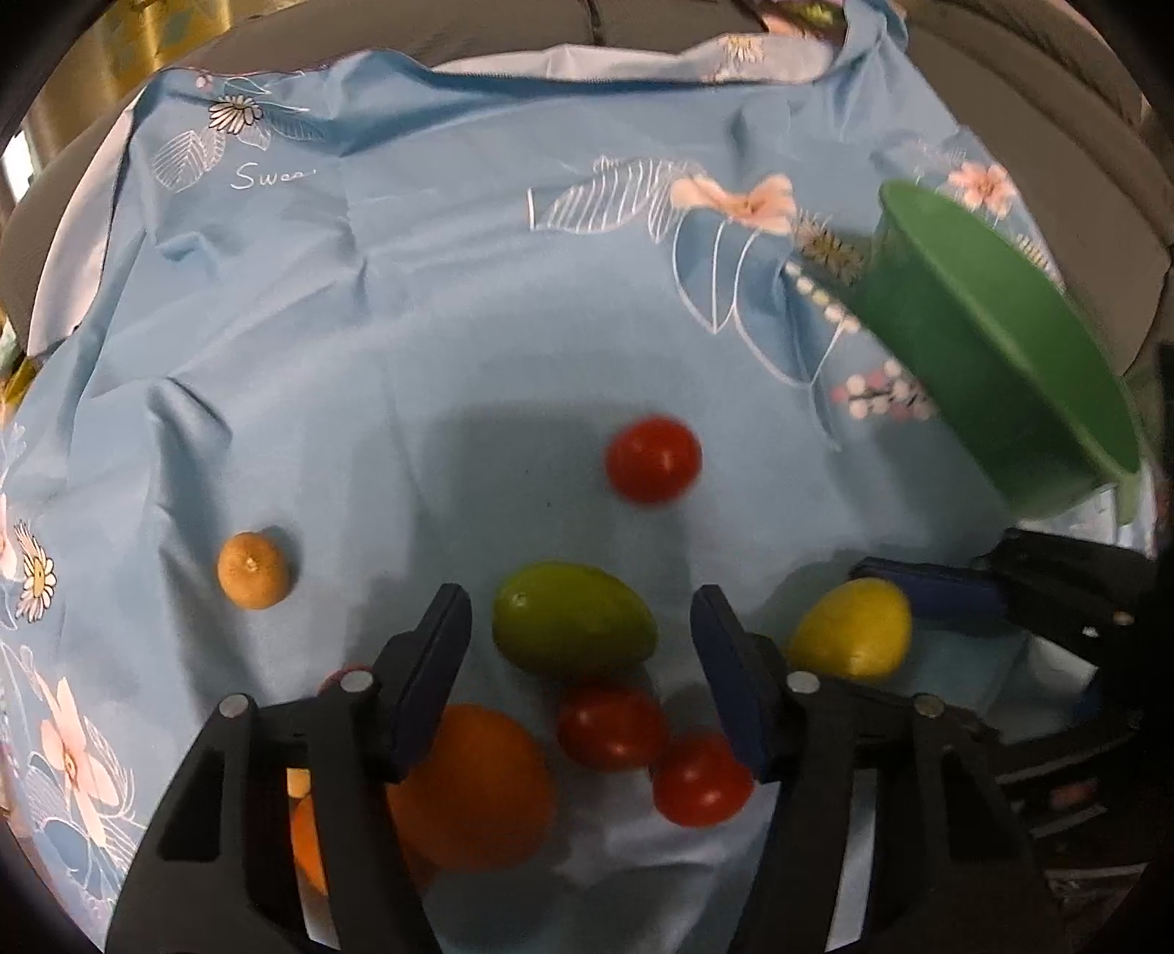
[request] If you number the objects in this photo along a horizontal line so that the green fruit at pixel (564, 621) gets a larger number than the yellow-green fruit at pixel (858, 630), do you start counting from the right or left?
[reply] right
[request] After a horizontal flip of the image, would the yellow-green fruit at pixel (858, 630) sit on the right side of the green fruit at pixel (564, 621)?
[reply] no
